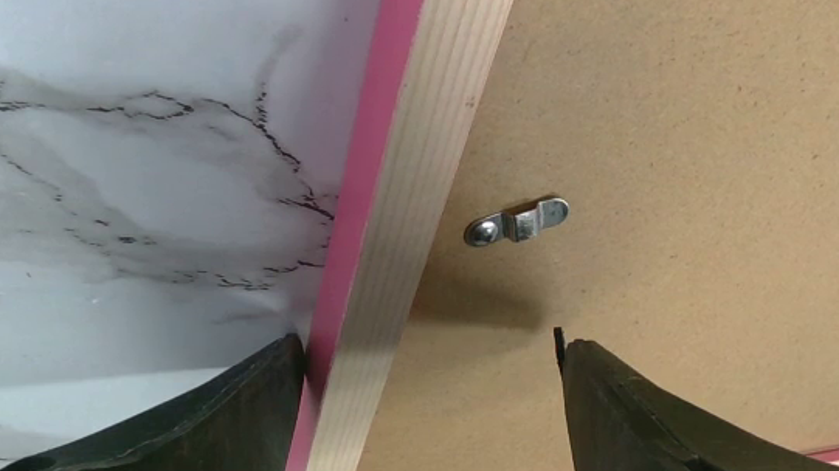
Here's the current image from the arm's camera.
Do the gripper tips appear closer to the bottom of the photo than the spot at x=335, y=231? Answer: Yes.
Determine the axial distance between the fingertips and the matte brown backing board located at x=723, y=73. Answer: 3.7 cm along the approach axis.
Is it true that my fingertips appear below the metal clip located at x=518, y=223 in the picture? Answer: Yes.
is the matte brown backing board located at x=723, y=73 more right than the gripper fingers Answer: yes
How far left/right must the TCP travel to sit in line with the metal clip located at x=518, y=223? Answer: For the metal clip located at x=518, y=223: 1.9 cm to the right.
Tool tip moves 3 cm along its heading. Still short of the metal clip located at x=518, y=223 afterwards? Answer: no
